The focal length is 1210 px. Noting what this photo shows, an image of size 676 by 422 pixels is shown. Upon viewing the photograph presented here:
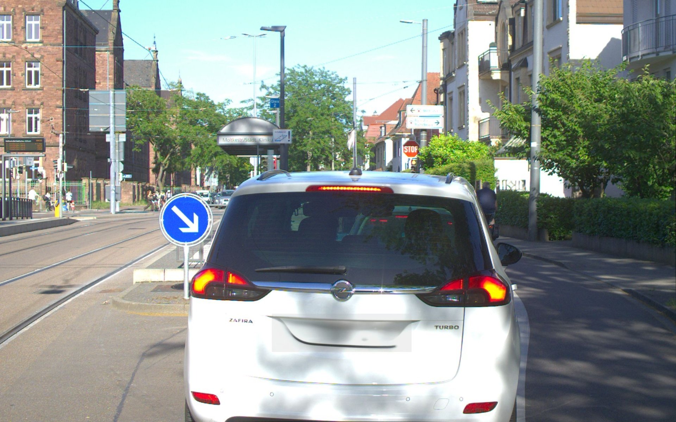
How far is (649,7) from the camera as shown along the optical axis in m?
39.4

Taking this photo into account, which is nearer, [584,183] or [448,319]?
[448,319]

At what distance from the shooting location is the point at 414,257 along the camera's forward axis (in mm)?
5991

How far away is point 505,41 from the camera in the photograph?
66779 mm

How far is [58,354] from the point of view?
1110 cm

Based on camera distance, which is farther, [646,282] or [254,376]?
[646,282]

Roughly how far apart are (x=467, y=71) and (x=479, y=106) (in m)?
4.73

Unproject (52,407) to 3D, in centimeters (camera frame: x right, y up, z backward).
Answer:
(-200, -140, -849)

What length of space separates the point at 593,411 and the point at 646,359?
10.2 ft

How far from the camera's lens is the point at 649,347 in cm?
1230

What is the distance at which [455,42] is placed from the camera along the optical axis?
75.4 m

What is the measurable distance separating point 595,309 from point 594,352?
4414mm

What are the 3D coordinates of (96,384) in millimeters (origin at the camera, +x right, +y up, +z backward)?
(-1876, -1384, -9442)

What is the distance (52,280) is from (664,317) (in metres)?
10.1

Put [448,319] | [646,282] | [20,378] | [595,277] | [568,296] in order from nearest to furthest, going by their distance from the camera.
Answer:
[448,319], [20,378], [568,296], [646,282], [595,277]

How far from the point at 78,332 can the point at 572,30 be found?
4111cm

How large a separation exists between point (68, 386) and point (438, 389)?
4267 millimetres

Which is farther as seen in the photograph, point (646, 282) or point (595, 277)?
point (595, 277)

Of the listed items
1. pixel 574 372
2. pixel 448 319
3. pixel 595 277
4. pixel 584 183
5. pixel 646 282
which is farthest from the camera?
pixel 584 183

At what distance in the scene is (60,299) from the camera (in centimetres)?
1668

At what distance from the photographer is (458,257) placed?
601cm

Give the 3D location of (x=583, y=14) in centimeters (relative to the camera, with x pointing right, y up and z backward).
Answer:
(1014, 782, -4946)

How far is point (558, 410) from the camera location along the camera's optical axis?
868 cm
